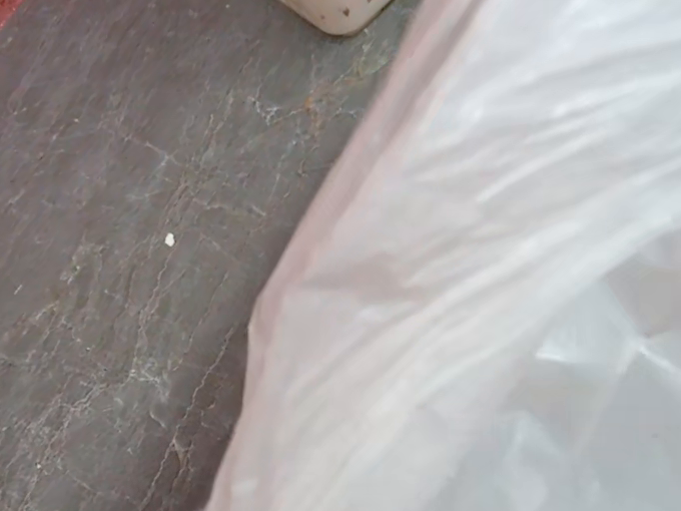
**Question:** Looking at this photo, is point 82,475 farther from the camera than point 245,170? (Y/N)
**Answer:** N

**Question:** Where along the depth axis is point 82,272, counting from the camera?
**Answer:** 34.8 cm

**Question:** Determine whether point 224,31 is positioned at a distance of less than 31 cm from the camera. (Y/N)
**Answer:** N

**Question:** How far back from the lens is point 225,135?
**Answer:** 36.6 cm

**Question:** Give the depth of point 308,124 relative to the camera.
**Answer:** 35.2 cm

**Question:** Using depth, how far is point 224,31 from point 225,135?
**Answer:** 7.5 cm

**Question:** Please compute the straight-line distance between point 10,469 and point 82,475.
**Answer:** 4.5 cm

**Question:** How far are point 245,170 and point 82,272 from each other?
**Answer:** 10.1 cm

